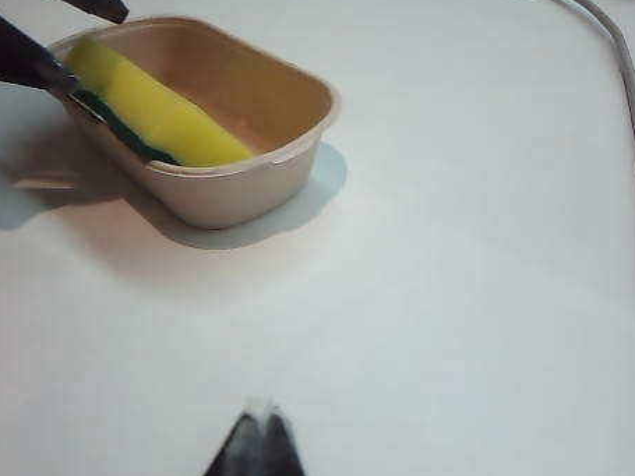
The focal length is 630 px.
Query: How far left/right must the TCP travel to sit in line with the yellow sponge at pixel (150, 110), in millimeters?
Result: left by 82 mm
Query: how far is the yellow sponge at pixel (150, 110) in front of gripper along the direction its pointing
I need it in millimeters.
Result: roughly 235 mm
